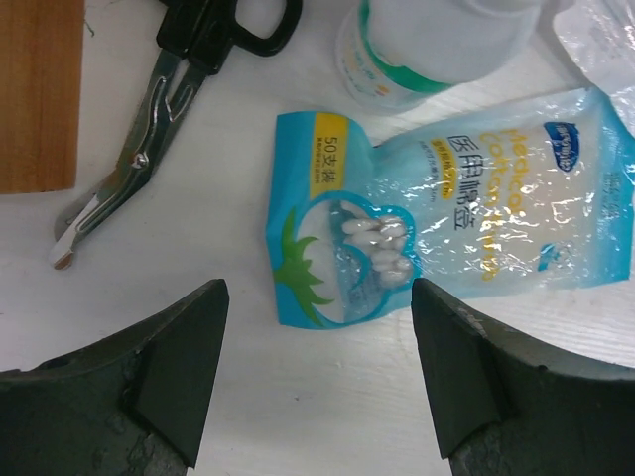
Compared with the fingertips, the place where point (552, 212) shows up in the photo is higher.
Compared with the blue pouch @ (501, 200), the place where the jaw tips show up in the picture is lower.
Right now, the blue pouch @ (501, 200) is 8.6cm from the gripper tips.
